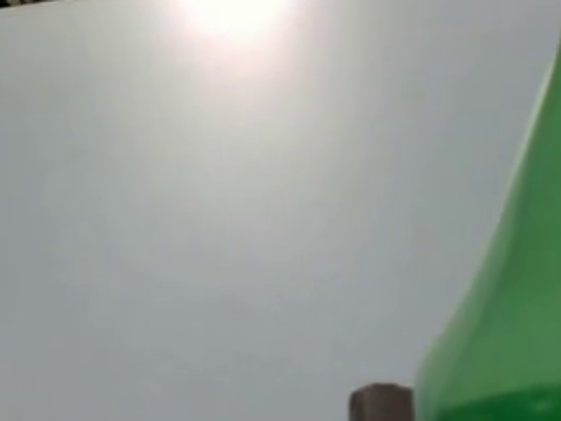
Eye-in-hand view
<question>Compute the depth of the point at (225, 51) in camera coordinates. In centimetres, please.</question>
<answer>51.3 cm</answer>
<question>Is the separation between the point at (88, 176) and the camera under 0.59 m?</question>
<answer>Yes</answer>
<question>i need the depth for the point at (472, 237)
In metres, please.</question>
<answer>0.371 m</answer>
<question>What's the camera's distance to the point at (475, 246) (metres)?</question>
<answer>0.367 m</answer>
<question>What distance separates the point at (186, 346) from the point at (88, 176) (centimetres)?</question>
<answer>11.9 cm</answer>
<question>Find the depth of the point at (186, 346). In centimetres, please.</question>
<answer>34.3 cm</answer>
